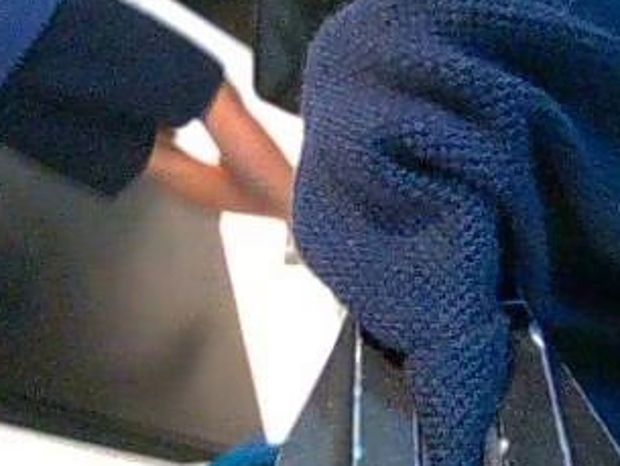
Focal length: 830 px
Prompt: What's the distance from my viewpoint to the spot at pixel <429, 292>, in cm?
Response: 7.7 cm

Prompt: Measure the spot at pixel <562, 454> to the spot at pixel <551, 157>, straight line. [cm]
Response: 3.0 cm

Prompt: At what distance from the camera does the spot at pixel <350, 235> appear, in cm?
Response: 8.5 cm

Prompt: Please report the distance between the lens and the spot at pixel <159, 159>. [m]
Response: 1.274 m

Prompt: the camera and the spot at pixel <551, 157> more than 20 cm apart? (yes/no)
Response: no

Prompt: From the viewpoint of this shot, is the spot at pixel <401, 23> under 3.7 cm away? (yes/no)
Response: no

